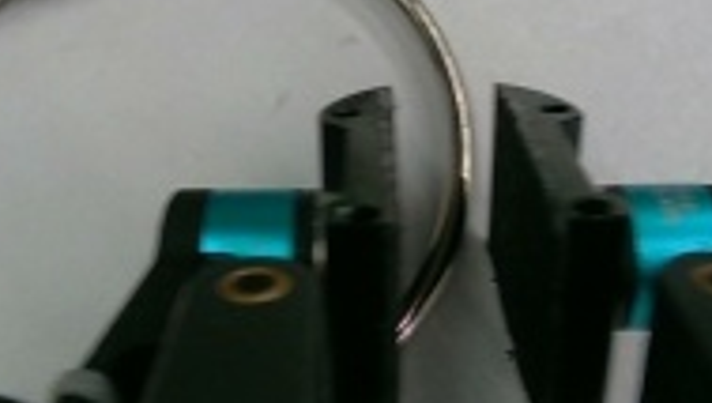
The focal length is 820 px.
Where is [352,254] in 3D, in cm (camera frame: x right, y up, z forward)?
(0.0, -0.5, 7.4)

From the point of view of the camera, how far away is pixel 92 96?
0.395ft

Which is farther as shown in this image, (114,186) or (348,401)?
(114,186)

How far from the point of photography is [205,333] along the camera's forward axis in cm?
6.3

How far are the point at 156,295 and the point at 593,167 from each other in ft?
0.217

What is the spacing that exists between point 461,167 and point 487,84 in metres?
0.014

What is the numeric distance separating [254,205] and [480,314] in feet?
0.127

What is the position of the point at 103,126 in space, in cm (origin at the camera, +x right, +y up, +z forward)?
(-3.6, 1.1, 11.8)

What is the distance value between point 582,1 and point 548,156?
5.4cm

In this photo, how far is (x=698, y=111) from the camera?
118 millimetres

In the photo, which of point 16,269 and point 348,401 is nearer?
point 348,401

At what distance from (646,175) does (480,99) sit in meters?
0.026

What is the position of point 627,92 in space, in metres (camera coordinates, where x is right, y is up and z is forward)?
(0.040, 0.016, 0.120)

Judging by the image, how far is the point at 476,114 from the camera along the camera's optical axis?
0.119 meters

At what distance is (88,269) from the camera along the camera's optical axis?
0.359 ft

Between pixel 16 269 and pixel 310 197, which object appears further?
pixel 16 269

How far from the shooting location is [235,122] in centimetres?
11.8

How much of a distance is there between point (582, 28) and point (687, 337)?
0.071 meters

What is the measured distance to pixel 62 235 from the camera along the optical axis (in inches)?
4.39

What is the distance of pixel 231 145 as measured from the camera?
117mm

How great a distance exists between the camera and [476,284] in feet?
0.356
